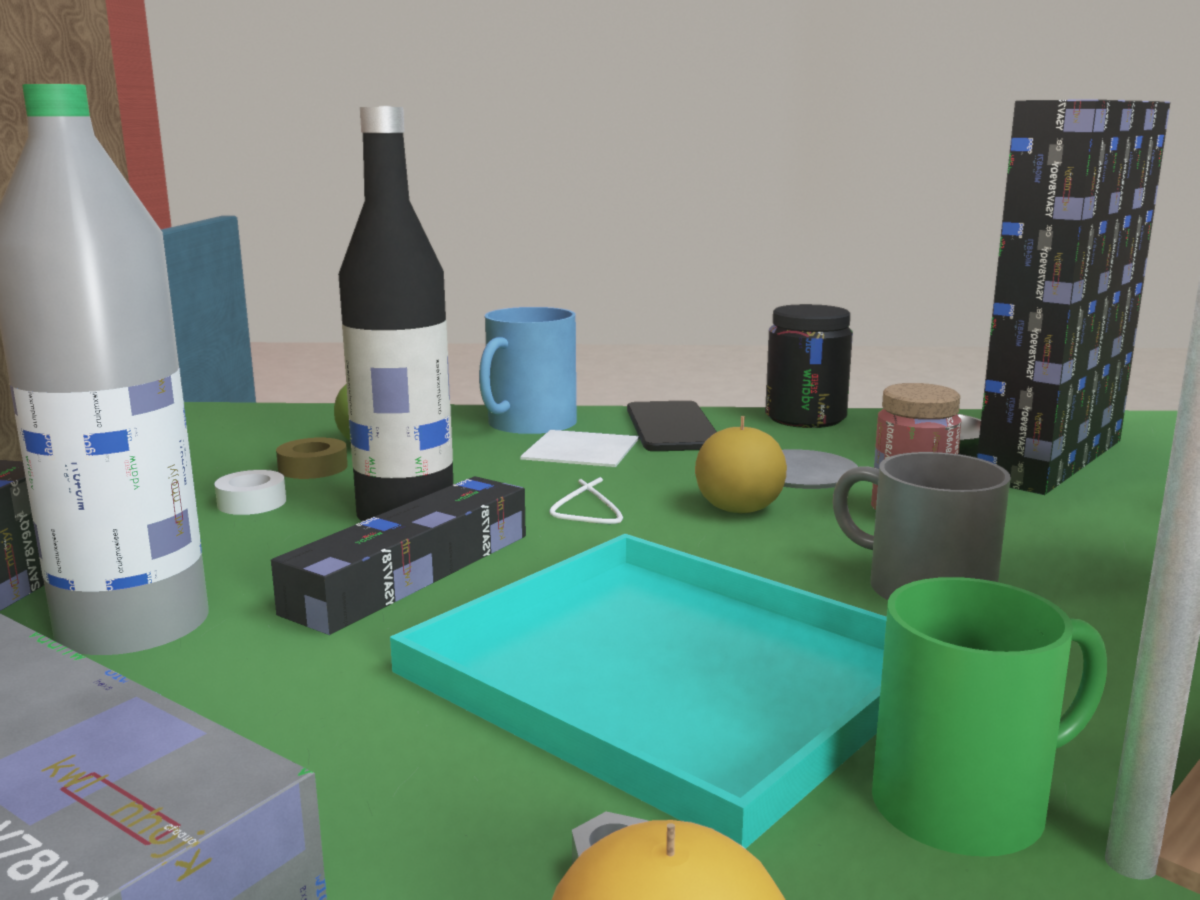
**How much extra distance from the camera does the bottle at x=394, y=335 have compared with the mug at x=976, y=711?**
approx. 0.333m

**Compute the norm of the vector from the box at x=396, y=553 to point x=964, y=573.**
approx. 0.351m

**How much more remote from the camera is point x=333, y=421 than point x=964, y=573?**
approx. 0.431m

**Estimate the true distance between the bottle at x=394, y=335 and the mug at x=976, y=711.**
approx. 0.482m

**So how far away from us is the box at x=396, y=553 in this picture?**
approx. 0.672m

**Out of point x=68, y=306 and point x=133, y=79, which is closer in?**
point x=68, y=306

